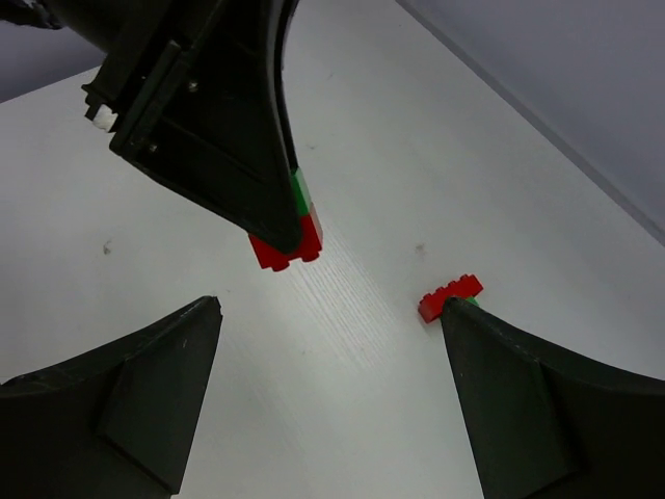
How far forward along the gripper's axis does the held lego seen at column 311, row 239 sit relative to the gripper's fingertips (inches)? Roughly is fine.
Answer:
2
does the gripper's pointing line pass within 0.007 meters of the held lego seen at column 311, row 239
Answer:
no
